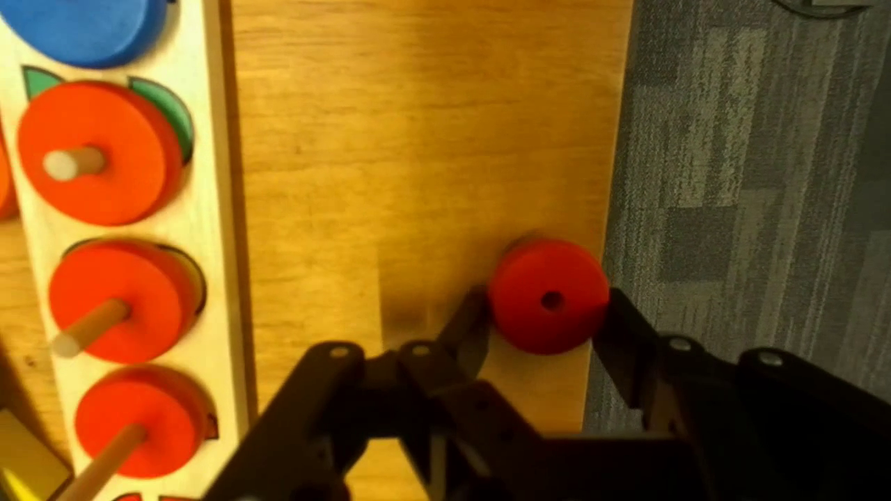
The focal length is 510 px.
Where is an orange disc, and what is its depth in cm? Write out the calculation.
Pixel: (550, 288)
Edge pixels: (491, 307), (607, 284)
Size in pixels = sqrt((607 - 491)^2 + (307 - 284)^2) = 118 px
Physical size: about 3.5 cm
Depth = focal length * physical size / size in pixels = 510 * 3.5 / 118 = 15.1 cm
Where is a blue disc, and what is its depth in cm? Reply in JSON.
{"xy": [87, 28], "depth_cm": 11.8}
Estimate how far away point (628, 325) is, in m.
0.142
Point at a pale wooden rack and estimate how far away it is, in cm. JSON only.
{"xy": [212, 229], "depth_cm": 14.5}
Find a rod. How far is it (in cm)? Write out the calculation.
Pixel: (90, 327)
Edge pixels: (54, 353), (126, 302)
Size in pixels = sqrt((126 - 54)^2 + (353 - 302)^2) = 88 px
Physical size: about 2.1 cm
Depth = focal length * physical size / size in pixels = 510 * 2.1 / 88 = 12.2 cm
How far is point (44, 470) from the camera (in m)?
0.175
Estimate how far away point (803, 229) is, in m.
1.113
